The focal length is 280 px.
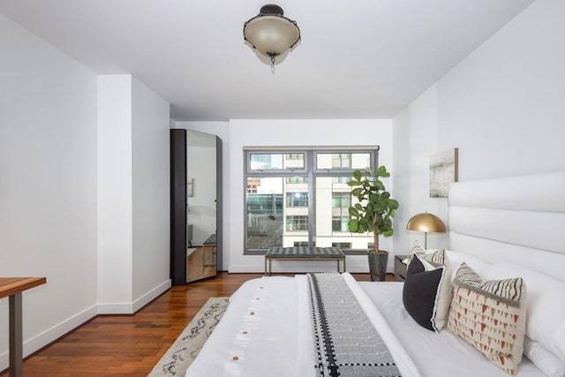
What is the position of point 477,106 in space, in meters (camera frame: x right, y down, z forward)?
(1.62, -0.68, 2.29)

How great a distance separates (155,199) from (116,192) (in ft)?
1.83

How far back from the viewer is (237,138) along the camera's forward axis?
14.7ft

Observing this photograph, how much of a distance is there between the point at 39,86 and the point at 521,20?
363 cm

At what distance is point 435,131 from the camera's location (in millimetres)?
3008

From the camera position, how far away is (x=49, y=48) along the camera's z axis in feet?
7.72

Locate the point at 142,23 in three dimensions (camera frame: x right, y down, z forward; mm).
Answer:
(-1014, -1196, 1993)

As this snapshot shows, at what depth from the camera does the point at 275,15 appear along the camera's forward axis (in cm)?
175

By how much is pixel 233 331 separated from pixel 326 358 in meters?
0.49

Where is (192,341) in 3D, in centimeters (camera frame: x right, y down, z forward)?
(-77, 130, 235)

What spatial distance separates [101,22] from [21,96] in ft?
2.81

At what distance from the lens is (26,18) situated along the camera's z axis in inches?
78.5

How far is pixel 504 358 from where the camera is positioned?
1.12 metres

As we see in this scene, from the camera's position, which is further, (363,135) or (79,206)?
(363,135)

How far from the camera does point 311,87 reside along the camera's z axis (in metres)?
3.18

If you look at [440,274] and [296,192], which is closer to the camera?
[440,274]

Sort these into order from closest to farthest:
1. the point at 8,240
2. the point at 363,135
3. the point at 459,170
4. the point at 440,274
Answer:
the point at 440,274, the point at 8,240, the point at 459,170, the point at 363,135

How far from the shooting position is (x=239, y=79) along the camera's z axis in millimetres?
2947

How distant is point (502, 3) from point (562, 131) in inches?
35.4

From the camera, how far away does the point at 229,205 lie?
15.3 feet

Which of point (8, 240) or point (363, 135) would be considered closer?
point (8, 240)

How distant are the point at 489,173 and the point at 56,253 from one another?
12.0 feet

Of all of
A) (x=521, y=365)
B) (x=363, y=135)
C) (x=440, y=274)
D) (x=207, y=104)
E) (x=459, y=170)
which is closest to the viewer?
(x=521, y=365)
